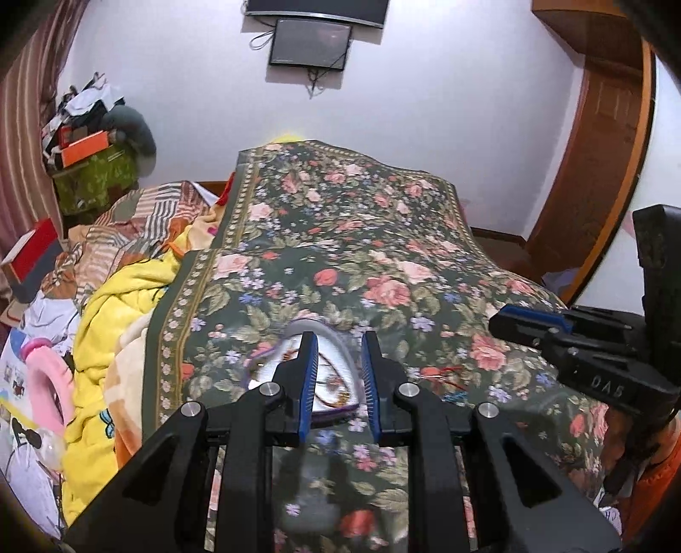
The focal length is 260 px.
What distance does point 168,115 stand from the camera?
3.441 feet

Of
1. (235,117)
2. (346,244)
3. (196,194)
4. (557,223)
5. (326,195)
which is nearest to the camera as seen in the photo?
(346,244)

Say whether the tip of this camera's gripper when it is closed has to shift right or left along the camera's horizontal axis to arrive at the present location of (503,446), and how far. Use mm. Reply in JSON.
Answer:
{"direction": "right", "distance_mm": 47}

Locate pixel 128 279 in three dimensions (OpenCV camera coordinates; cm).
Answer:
(-33.5, 0.8, 31.1)

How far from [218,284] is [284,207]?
0.328 m

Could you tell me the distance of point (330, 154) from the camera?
0.783m

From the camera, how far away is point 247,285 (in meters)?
0.304

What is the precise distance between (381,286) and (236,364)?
19.3 cm

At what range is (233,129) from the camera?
121.9cm

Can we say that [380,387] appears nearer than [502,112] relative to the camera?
Yes

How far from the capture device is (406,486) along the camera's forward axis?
15.9 centimetres

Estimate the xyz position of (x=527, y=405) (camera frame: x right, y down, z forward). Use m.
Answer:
(0.210, 0.148, 0.211)

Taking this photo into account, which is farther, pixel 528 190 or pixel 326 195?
pixel 528 190

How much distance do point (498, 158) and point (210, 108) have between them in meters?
1.917

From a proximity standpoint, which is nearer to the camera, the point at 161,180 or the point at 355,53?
the point at 355,53

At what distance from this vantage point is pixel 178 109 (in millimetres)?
1049

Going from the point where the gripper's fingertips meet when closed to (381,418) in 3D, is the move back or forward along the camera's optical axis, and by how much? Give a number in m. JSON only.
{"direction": "back", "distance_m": 0.061}

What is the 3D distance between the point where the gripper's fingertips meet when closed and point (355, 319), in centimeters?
15.9

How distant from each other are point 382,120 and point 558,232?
1598 mm

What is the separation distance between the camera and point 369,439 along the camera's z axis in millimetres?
195

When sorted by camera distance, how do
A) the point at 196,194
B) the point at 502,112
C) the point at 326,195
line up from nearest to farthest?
the point at 326,195, the point at 196,194, the point at 502,112

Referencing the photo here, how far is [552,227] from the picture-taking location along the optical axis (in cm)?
158.6

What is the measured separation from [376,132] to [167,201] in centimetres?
117.0

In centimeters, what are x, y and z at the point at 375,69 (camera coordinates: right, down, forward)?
(18.4, -112.5, 110.4)

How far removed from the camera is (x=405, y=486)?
0.160 metres

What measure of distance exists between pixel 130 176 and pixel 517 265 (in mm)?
2796

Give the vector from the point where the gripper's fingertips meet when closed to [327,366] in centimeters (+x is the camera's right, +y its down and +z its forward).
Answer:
(-1.2, 4.9, 9.4)
